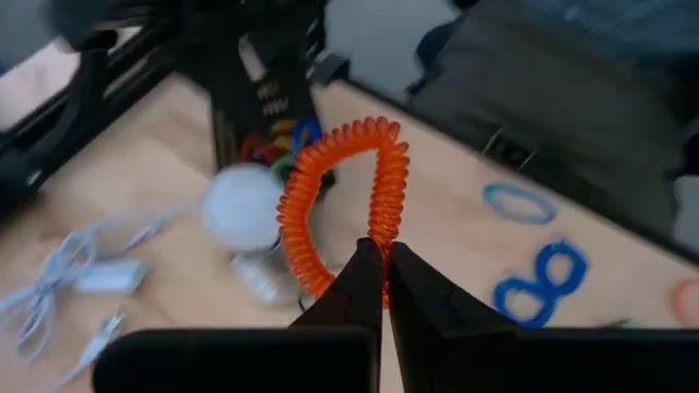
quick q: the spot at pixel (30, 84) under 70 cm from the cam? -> yep
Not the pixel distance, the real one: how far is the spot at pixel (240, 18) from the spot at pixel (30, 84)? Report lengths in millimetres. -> It's about 432 mm.
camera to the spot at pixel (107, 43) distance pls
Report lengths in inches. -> Maybe 7.2 in.
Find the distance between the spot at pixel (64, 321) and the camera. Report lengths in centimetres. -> Somewhere near 33.4 cm.
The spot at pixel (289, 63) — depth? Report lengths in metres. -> That's 0.238 m.
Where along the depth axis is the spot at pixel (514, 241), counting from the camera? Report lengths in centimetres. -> Approximately 36.1 cm.
